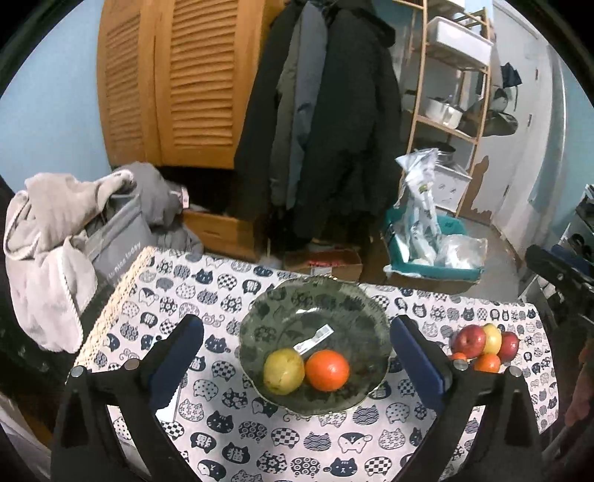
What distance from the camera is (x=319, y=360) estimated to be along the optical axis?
11.80 inches

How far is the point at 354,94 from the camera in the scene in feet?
1.463

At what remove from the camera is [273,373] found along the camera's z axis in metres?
0.281

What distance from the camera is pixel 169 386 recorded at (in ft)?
0.223

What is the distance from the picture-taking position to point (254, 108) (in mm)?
514

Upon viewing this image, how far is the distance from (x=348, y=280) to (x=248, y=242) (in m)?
0.416

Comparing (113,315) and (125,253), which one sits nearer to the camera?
(113,315)

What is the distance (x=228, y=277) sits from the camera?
45.1 centimetres

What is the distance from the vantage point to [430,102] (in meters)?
0.619

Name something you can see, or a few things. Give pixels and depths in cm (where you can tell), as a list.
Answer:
- yellow pear (282, 371): 28.2 cm
- cat-print tablecloth (223, 281): 44.6 cm
- teal bin (427, 255): 60.5 cm
- dark green glass bowl (326, 301)

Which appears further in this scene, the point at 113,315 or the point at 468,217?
the point at 468,217

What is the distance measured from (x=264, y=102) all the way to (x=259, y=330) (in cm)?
53.9

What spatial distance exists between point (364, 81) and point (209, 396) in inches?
29.04

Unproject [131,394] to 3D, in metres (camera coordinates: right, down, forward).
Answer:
(-0.053, 0.047, 0.048)

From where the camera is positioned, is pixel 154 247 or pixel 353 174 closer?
pixel 154 247

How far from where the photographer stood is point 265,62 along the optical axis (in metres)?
0.448

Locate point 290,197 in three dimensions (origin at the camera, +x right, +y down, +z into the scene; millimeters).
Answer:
(-13, -148, 623)

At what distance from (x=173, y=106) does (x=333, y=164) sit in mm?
575
